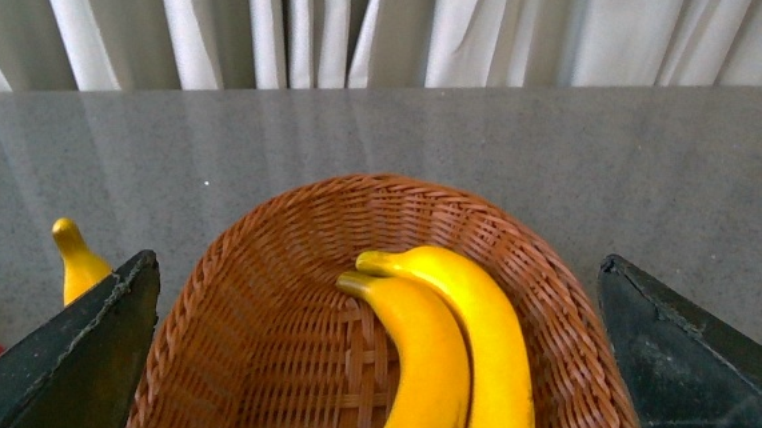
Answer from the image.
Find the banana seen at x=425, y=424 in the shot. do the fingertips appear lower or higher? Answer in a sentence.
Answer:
The fingertips are higher in the shot.
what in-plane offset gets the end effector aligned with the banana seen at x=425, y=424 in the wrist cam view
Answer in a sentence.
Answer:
Shift 0.035 metres right and 0.174 metres down.
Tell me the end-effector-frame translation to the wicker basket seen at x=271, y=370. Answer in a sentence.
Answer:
Go 0.048 metres left, 0.215 metres down and 0.142 metres forward.
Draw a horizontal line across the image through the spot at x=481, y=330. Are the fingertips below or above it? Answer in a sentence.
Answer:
In the image, the fingertips are above the spot at x=481, y=330.
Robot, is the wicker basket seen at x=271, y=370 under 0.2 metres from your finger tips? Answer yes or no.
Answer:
no
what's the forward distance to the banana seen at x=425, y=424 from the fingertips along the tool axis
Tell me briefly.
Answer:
Something like 0.079 metres.
